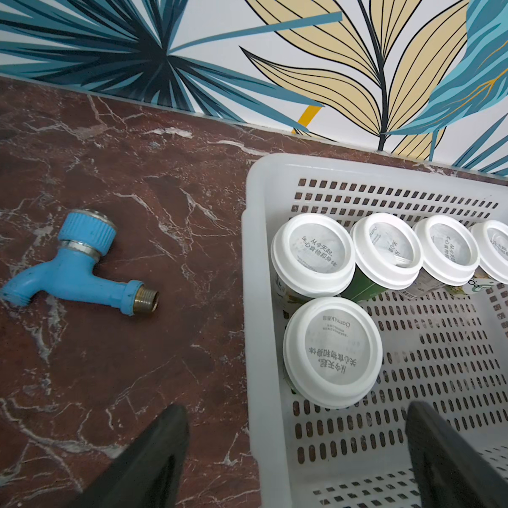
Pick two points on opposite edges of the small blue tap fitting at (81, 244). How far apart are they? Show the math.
Actual span ≈ 7.1 cm
Opposite edges: (77, 300), (84, 209)
Span in the image = √((84 - 77)² + (300 - 209)²) = 91 px
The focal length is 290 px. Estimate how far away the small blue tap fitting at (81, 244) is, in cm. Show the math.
Depth = focal length × actual span / span in the image = 290 × 7.1 / 91 = 22.6 cm
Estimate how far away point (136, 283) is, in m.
0.238
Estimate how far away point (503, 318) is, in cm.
34.3
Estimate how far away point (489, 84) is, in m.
0.442
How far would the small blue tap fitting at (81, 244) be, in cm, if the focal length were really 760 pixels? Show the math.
Depth = focal length × actual span / span in the image = 760 × 7.1 / 91 = 59.3 cm
